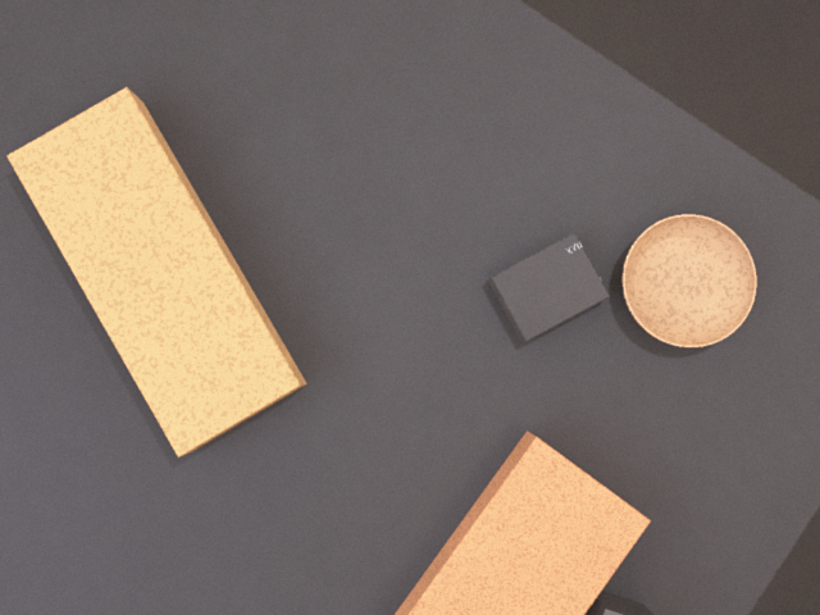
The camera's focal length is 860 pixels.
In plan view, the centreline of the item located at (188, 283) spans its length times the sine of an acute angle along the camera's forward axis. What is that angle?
59°.

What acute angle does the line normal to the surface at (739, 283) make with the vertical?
54°.

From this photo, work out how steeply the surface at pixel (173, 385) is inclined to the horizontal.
0°.

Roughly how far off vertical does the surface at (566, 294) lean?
90°.

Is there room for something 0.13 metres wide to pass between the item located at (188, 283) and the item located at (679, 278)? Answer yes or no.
Yes.

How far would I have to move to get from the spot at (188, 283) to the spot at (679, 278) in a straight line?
0.31 metres.

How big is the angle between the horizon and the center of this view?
87°.

